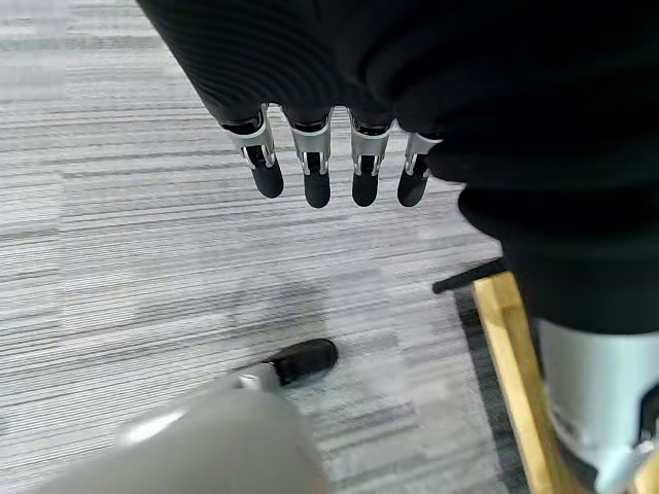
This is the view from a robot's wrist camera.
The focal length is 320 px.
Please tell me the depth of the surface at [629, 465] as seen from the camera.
62 millimeters.
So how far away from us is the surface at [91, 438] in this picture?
471 millimeters.
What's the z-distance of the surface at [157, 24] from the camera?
67 millimeters.
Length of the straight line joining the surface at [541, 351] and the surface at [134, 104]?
746 millimeters.
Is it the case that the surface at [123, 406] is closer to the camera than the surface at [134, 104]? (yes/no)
Yes.
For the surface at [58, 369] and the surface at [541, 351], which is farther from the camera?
The surface at [58, 369].
